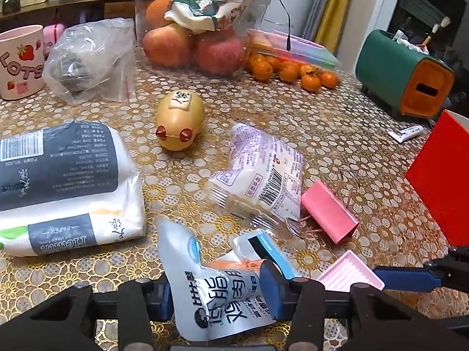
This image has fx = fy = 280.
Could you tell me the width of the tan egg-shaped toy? Maybe 46 millimetres.
